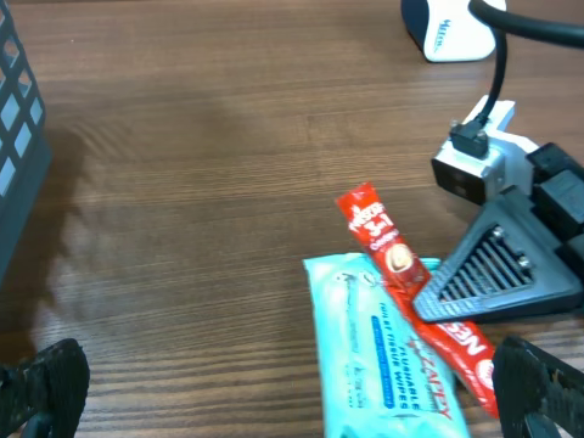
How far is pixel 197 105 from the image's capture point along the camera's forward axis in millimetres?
387

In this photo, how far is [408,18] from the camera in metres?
0.493

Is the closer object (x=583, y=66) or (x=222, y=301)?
(x=222, y=301)

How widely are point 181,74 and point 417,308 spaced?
343 mm

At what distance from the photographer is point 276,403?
21.6 cm

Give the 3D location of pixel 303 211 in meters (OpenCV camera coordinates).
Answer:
(0.009, -0.006, 0.305)

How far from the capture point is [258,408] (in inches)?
8.45

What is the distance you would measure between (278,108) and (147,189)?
150 millimetres

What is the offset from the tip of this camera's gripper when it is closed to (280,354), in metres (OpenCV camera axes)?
(-0.006, 0.046, 0.138)

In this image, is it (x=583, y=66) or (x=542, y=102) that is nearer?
(x=542, y=102)

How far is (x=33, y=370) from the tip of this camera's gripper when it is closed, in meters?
0.053

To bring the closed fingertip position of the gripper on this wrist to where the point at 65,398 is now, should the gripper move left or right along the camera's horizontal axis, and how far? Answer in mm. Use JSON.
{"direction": "left", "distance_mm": 47}

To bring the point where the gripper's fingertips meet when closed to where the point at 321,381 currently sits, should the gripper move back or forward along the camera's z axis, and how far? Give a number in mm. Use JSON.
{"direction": "forward", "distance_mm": 129}

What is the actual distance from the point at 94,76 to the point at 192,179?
0.646 feet

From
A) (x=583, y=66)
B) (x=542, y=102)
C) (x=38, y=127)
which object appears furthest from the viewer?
(x=583, y=66)

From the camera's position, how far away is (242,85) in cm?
41.1

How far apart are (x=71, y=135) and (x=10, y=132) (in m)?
0.104

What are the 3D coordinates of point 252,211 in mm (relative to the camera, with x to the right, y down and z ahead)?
(-30, -6, 303)

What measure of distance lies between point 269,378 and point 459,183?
0.570ft

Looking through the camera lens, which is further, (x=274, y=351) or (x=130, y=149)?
(x=130, y=149)

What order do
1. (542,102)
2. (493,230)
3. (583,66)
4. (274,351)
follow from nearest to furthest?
(493,230)
(274,351)
(542,102)
(583,66)

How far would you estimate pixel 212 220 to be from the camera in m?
0.296

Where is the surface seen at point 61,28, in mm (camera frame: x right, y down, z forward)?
(-283, -233, 479)

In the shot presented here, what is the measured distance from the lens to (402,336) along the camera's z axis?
0.706 feet

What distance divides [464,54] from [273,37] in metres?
0.224

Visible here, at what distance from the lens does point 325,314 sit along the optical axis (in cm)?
23.0

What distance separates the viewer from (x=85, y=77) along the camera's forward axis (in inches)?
16.27
